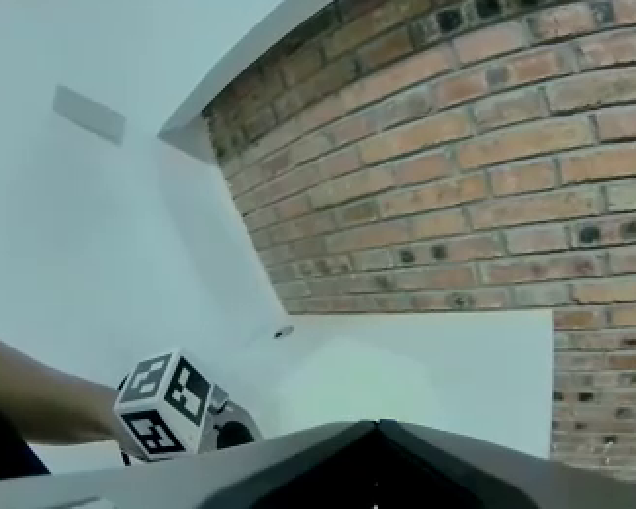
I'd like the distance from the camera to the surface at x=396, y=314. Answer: 0.710 meters
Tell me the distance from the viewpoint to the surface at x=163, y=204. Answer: 0.807 meters
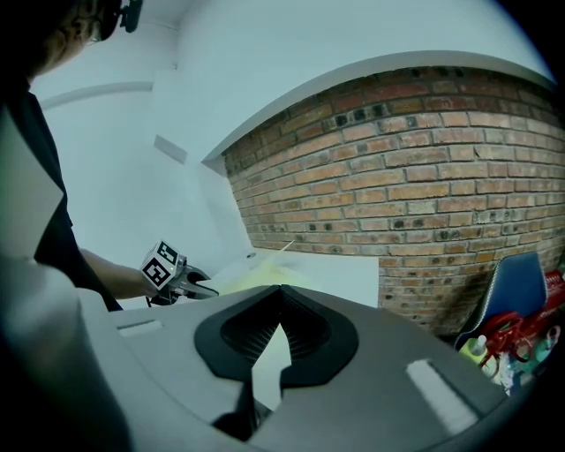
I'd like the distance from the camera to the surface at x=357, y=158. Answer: 0.416 meters
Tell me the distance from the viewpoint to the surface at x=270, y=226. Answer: 0.780 meters
